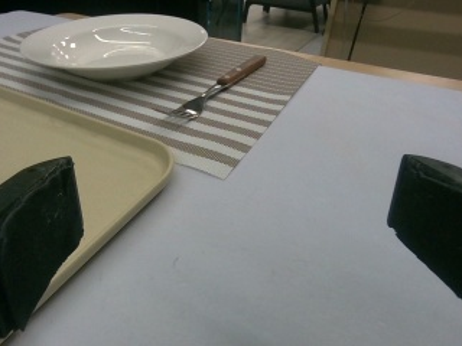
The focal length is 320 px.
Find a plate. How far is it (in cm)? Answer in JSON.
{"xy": [116, 43], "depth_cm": 42.7}
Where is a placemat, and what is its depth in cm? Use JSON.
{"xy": [253, 117], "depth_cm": 29.3}
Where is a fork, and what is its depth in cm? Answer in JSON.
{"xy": [217, 87], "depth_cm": 33.7}
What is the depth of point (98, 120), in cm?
26.0
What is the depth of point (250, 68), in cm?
37.2
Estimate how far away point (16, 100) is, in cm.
29.9
